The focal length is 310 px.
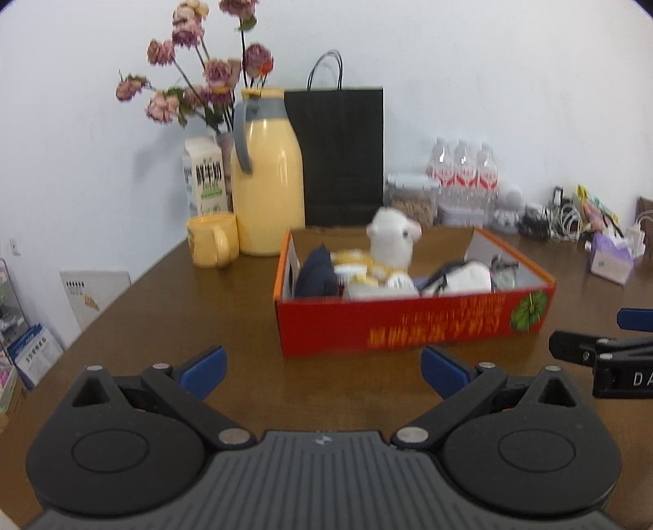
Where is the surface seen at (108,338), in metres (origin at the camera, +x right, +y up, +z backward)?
(-0.288, -0.088, -0.324)

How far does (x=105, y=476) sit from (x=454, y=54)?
89.5 centimetres

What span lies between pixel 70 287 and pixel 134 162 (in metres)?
0.65

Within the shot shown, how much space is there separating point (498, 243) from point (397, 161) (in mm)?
393

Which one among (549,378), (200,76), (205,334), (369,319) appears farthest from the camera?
(200,76)

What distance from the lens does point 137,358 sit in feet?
0.97

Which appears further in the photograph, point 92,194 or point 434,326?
point 92,194

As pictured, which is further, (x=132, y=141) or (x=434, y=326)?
(x=132, y=141)

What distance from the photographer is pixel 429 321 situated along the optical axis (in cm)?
28.9

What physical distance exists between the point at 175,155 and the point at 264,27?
0.42 m

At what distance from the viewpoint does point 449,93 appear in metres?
0.63

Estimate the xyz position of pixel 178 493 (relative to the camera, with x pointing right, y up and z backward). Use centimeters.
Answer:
(-2.6, -3.9, -3.9)

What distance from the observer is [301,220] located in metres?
0.58

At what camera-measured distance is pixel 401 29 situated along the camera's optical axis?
22.35 inches

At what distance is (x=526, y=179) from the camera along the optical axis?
2.314 feet

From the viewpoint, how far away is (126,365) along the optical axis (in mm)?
282

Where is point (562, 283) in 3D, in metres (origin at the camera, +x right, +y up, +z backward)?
(0.431, -0.021, -0.433)

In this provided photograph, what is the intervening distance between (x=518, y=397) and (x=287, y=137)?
20.95 inches

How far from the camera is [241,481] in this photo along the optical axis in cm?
4.5

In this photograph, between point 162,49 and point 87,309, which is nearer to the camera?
point 162,49

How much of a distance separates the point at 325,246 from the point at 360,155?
253 mm

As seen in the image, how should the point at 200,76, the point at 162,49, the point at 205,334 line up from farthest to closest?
the point at 200,76 → the point at 162,49 → the point at 205,334

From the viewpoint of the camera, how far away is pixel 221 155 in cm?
59.9
